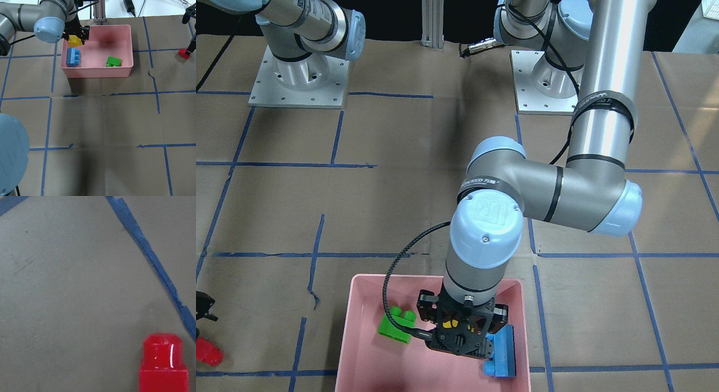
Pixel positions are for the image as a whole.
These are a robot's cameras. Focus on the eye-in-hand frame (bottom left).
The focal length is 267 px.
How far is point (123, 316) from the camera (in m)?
0.20
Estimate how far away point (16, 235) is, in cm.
19.6
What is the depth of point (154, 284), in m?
0.19
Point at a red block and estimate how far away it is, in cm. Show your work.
Location: (164, 386)
Endpoints: (138, 379), (188, 379)
Size in the image = 188 - 138 = 50 px
Actual size: about 3.1 cm
Distance from the camera = focal length * actual size / size in the image = 267 * 3.1 / 50 = 16.6 cm
